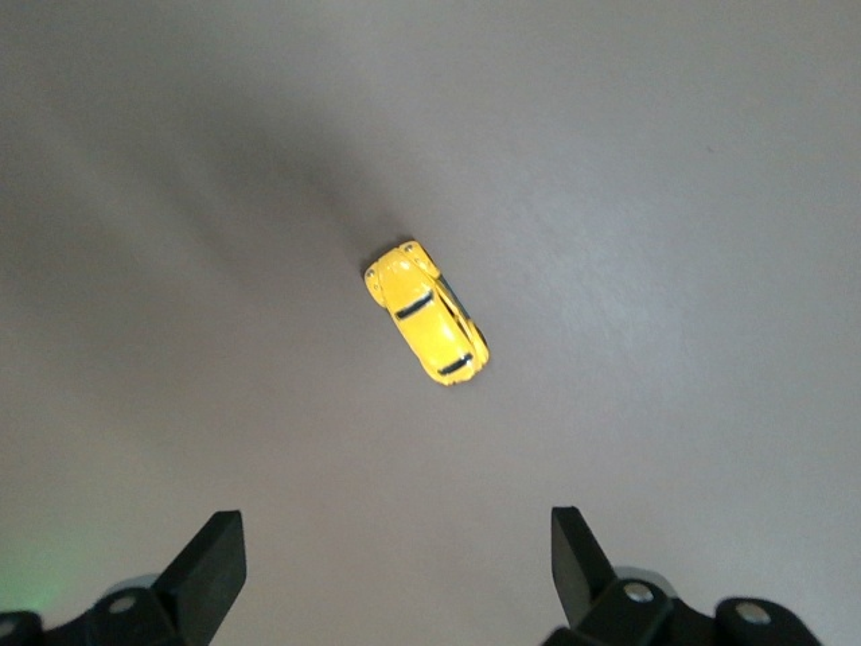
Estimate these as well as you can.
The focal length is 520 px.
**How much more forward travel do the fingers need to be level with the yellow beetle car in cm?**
17.2

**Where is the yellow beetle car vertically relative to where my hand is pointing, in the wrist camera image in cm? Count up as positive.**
6.5

